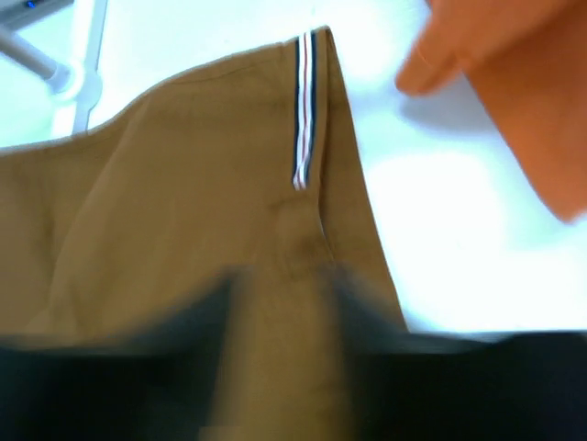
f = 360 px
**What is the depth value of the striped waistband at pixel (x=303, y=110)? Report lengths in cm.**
31.0cm.

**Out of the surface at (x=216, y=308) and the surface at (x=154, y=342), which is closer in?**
The surface at (x=154, y=342).

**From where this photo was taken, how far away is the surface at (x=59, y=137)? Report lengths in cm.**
40.7cm.

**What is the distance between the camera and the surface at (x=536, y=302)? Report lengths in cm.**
23.1cm.

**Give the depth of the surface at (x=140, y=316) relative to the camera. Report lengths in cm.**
34.6cm.

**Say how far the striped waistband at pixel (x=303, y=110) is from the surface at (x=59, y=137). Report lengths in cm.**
29.2cm.

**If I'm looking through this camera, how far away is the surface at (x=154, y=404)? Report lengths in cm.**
5.3cm.

